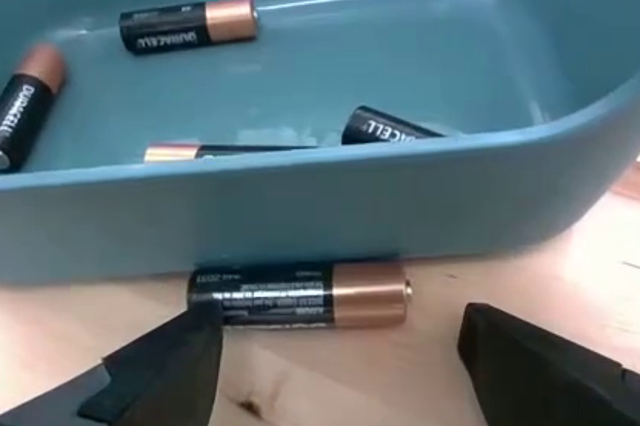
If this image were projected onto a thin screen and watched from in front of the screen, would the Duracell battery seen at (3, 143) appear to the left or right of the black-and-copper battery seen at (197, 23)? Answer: left
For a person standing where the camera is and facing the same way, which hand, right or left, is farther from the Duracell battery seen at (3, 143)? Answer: right
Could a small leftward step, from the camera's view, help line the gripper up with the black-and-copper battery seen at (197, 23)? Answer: yes
